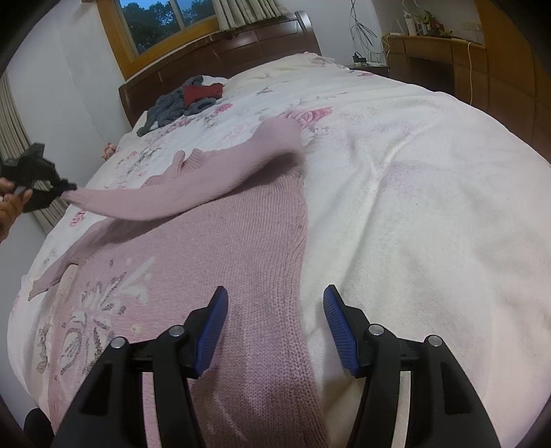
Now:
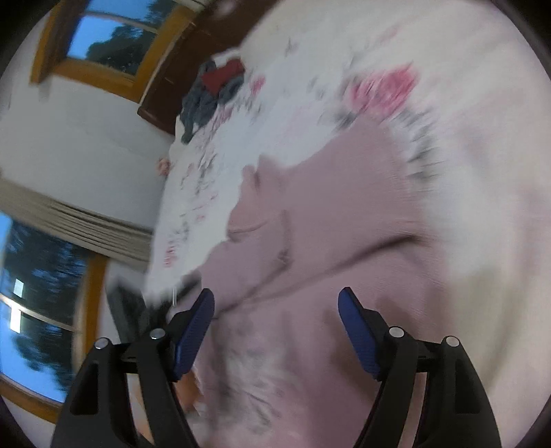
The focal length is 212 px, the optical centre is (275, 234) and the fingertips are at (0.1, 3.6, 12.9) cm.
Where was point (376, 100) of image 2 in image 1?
[296, 122]
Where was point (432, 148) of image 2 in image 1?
[318, 141]
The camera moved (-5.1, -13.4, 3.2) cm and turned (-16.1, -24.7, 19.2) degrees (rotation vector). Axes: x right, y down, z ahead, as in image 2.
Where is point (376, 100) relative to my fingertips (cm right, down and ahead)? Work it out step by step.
Same point in image 1: (296, 122)
Lens distortion: too large to triangulate
Depth ≈ 20.8 cm
Right of the camera ≈ 12.9 cm
Down from the camera ≈ -17.2 cm
Offset = (right, down, depth) - fingertips = (12.9, -17.2, 20.8) - (0.1, 3.6, 12.9) = (12.8, -20.8, 7.9) cm
Would closing now pinch that exact spot? no
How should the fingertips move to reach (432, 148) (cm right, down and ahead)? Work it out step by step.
Same point in image 1: (318, 141)
Lens distortion: large, but it mostly cancels out here
Without the rotation = (318, 141) rotated by (16.1, 24.7, -19.2) degrees = (387, -5)
Shift in y = -5 - 148 = -153 px
Pixels from centre = -5 - 234 = -239 px
Depth = (focal length × move down - pixels from centre × move ahead) / shift = (212 × (-13.4) - (-239) × 3.2) / (-153) = (-2840.8 - (-764.8)) / (-153) = -2076 / (-153) = 13.6 cm
Right of the camera ≈ 13.8 cm
Down from the camera ≈ -7.6 cm
Offset = (right, down, depth) - fingertips = (13.8, -7.6, 13.6) - (0.1, 3.6, 12.9) = (13.7, -11.2, 0.7) cm
Would closing now pinch that exact spot? no
